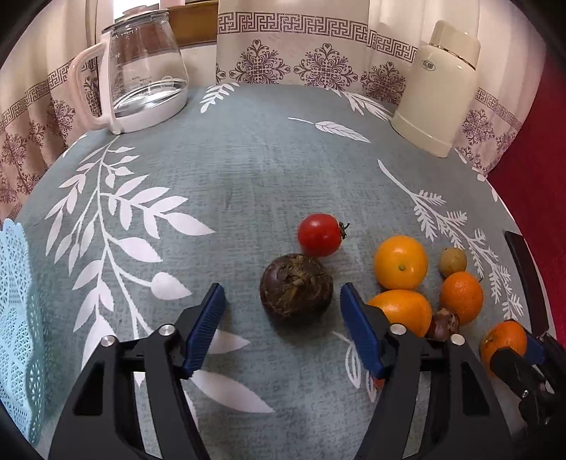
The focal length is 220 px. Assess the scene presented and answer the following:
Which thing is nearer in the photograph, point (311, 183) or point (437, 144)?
point (311, 183)

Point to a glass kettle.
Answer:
[142, 67]

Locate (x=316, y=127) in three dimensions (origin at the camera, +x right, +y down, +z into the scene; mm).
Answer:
(47, -138, 262)

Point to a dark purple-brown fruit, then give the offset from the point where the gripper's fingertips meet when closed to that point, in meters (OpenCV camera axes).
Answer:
[296,292], offset (0.008, -0.005, -0.027)

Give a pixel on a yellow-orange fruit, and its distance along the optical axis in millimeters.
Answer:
[400, 262], 113 millimeters

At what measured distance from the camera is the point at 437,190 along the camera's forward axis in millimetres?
214

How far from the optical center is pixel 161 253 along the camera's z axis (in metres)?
0.137

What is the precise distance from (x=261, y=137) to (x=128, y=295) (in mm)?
208

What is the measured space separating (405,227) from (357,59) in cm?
43.7

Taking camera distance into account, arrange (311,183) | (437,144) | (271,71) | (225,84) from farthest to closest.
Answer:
(271,71)
(225,84)
(437,144)
(311,183)

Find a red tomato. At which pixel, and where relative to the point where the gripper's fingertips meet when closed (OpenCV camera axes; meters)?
[320, 234], offset (0.025, -0.033, 0.004)

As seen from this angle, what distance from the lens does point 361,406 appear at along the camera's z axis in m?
0.088

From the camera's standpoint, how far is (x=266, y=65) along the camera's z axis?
0.386 m

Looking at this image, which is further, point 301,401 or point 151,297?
point 151,297

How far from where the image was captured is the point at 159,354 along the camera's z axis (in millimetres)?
58

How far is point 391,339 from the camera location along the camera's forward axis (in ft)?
0.220

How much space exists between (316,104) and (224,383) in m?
0.378

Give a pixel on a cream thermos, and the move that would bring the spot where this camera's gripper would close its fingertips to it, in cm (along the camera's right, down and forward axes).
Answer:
(437, 88), offset (24.0, -25.4, 8.2)

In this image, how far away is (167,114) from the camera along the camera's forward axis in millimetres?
267

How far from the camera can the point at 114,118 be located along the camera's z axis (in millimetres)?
219

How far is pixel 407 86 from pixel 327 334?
0.390 m

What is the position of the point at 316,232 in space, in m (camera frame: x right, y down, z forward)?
(0.022, 0.000, 0.135)
